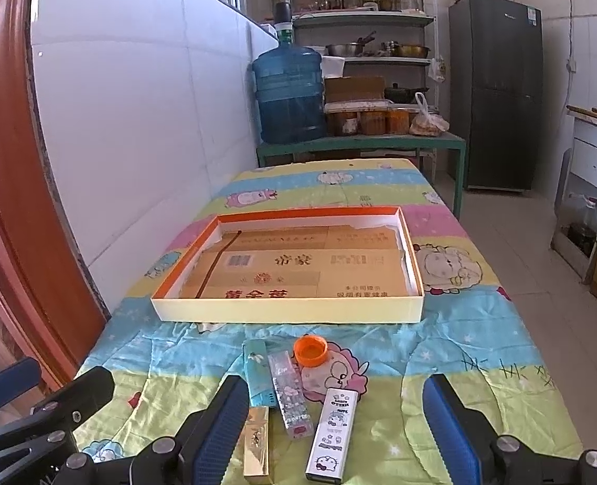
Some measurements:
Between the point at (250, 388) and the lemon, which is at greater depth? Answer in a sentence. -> There isn't a lemon in this view.
Where in the image do you see a shallow cardboard tray, and how far from the camera (in inches)? -> (290, 309), 12.5 inches
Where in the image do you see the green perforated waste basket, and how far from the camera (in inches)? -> I'd need a view that shows the green perforated waste basket, and this one doesn't.
Depth estimate for the teal box, please. Tell me briefly. -> Roughly 10.3 inches from the viewpoint.
Farther one, the white cartoon-printed box or the point at (237, 424)? Tell me briefly. -> The white cartoon-printed box.
Find the gold box. Give the pixel, then the depth in inches. -> (256, 445), 7.6 inches
